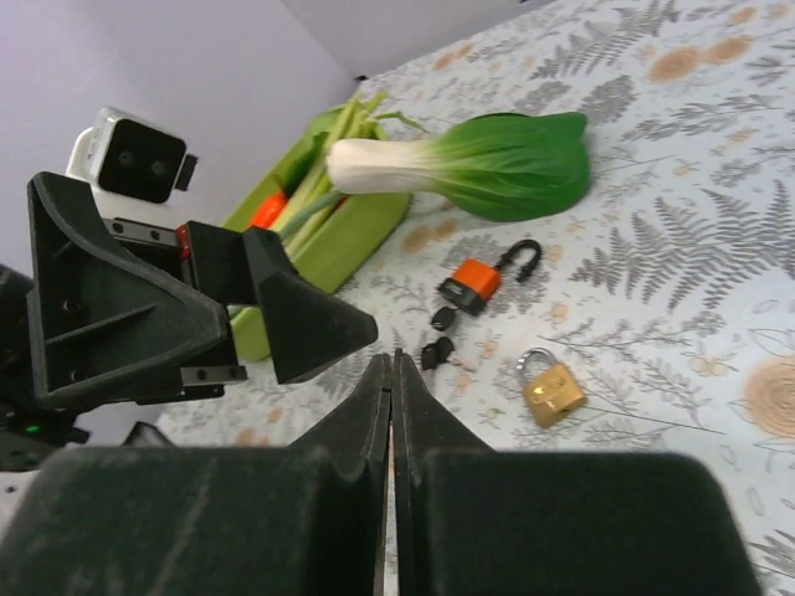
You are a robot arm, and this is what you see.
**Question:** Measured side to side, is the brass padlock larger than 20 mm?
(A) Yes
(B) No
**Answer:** A

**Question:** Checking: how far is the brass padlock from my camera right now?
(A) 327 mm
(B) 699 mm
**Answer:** A

